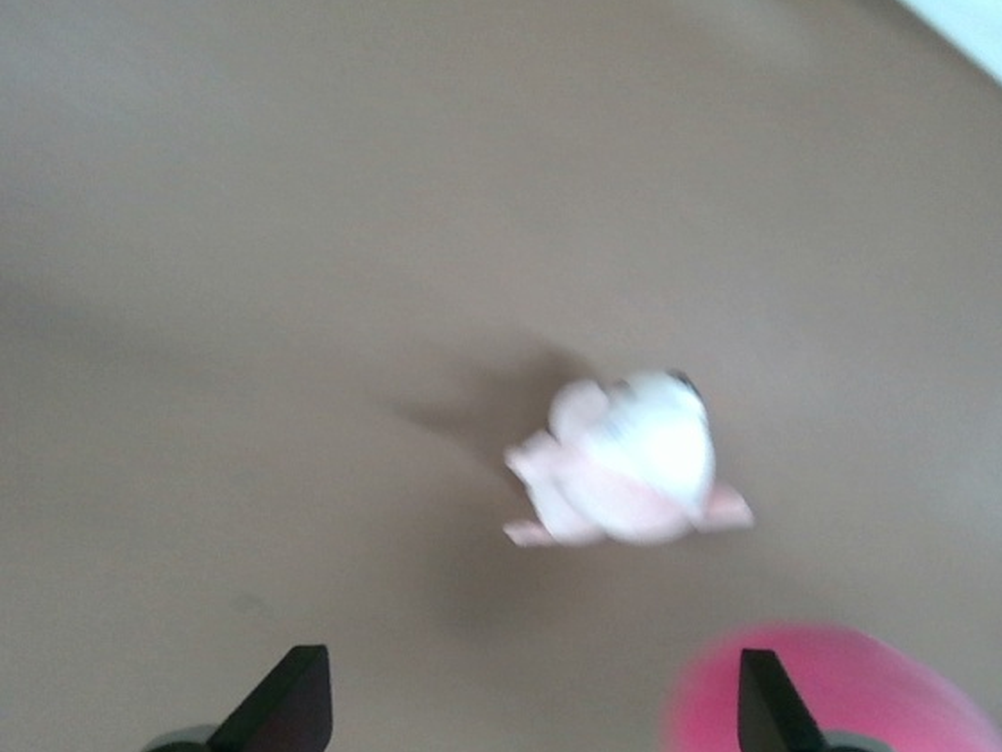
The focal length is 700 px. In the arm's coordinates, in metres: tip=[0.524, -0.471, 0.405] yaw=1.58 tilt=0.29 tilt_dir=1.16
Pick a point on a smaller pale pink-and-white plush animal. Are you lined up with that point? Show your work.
Smaller pale pink-and-white plush animal: pixel (621, 464)
Where the gripper would land: (431, 409)
Error right in the image ≈ 0.103 m
Error up in the image ≈ -0.015 m
Image right, in the arm's axes = (cos(yaw), sin(yaw)) = (cos(1.58), sin(1.58)) = (-0.009, 1.000)
Image up, in the arm's axes = (-sin(yaw), cos(yaw)) = (-1.000, -0.009)
Move = error right · image right + error up · image up = 0.103 · (-0.009, 1.000) + (-0.015) · (-1.000, -0.009) = (0.014, 0.103) m
Target = tip + move = (0.524, -0.471) + (0.014, 0.103) = (0.538, -0.368) m
Length of the move = √(0.014² + 0.103²) = 0.104 m
Lined up (within 0.02 m)? 0.104 ≥ 0.02, so no
